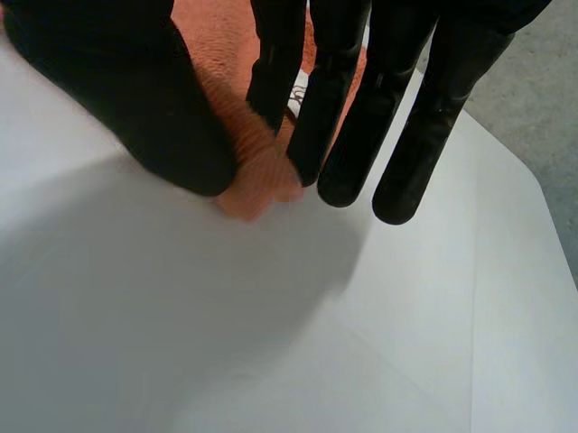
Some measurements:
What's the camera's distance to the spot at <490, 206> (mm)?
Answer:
315 millimetres
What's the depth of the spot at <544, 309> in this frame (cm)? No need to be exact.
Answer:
25 centimetres
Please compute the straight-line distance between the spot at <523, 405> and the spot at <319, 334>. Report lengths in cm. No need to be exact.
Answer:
12 centimetres
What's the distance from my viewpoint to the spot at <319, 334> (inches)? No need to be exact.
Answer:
5 inches
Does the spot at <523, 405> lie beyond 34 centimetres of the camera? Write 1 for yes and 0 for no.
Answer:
0
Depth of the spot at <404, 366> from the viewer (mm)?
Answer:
136 millimetres
